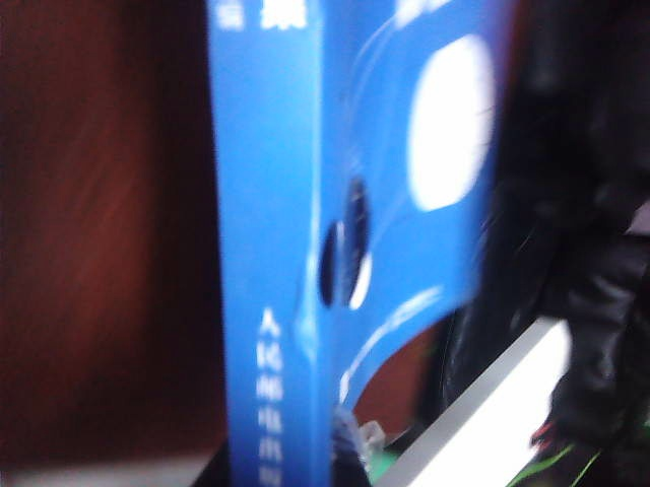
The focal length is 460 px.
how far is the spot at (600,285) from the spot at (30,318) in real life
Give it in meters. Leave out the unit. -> 1.302
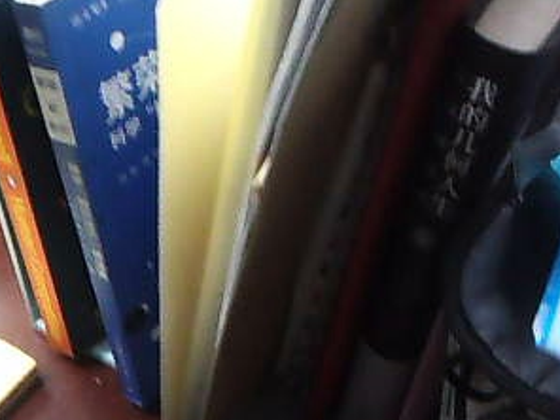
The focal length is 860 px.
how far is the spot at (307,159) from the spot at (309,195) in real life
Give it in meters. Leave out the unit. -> 0.034
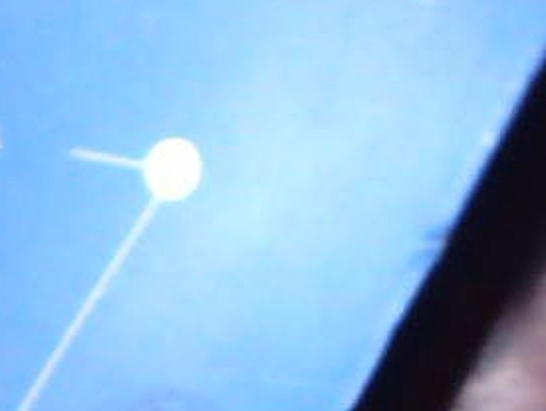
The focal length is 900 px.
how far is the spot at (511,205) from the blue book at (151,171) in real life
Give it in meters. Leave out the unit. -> 0.040
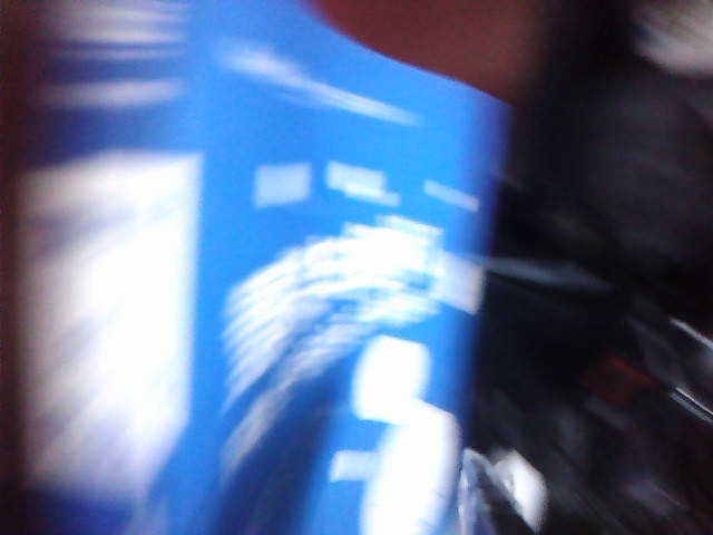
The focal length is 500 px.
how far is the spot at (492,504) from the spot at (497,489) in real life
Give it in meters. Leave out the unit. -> 0.003
